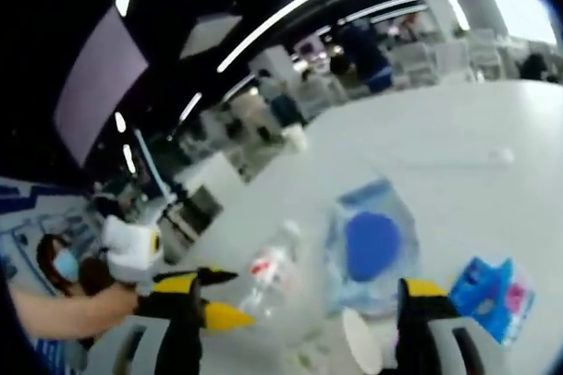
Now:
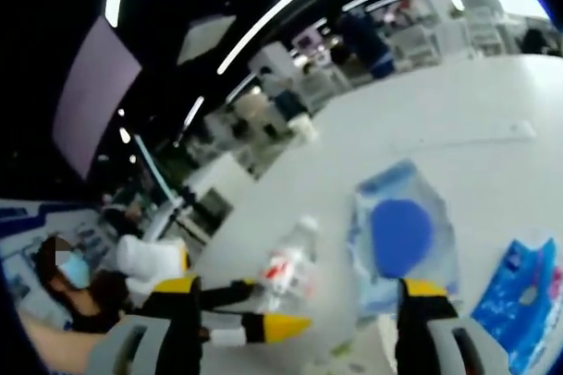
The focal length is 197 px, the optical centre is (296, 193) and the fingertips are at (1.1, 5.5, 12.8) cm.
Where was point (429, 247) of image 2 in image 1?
[396, 257]
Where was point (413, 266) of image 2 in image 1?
[380, 272]
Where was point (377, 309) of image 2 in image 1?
[346, 306]
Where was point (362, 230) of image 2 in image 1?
[339, 238]
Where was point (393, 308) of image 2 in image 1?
[361, 306]
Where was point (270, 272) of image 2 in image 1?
[254, 269]
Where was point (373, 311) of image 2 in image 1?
[343, 307]
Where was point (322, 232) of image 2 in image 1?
[303, 237]
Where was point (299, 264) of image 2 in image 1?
[281, 263]
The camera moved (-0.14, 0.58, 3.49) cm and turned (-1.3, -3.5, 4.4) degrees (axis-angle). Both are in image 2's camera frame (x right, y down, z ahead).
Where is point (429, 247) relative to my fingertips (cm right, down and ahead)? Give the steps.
In image 1: (396, 257)
Lens distortion: too large to triangulate
Depth ≈ 16.7 cm
Right of the camera ≈ 14.0 cm
Down from the camera ≈ 5.7 cm
From the fingertips = (right, down, depth) − fingertips = (14.0, 5.7, 16.7) − (1.1, 5.5, 12.8) = (12.9, 0.2, 3.9) cm
Between the fingers? no
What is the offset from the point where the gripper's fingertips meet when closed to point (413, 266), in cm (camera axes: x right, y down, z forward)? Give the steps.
In image 1: (380, 272)
Lens distortion: too large to triangulate
Depth ≈ 16.8 cm
Right of the camera ≈ 12.2 cm
Down from the camera ≈ 7.6 cm
From the fingertips = (right, down, depth) − fingertips = (12.2, 7.6, 16.8) − (1.1, 5.5, 12.8) = (11.1, 2.1, 4.0) cm
Between the fingers? no
